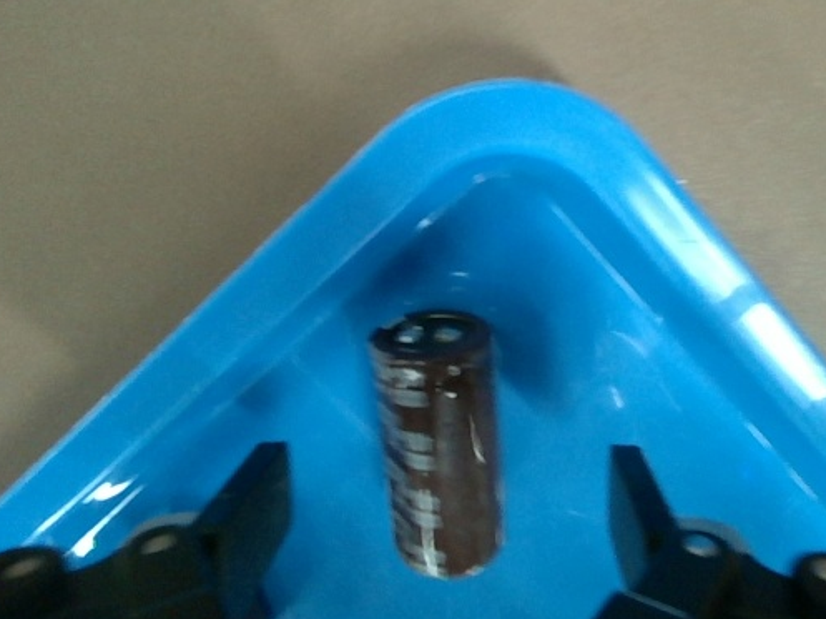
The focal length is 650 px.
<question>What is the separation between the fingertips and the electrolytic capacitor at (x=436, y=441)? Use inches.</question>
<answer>0.7 inches.</answer>
